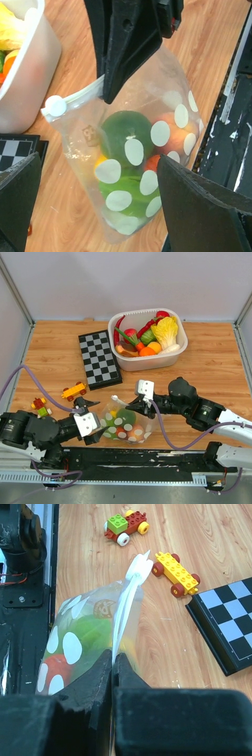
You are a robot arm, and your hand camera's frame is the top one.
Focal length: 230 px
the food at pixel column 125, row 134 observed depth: 24.8 cm
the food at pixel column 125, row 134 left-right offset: 2.7 cm to the right
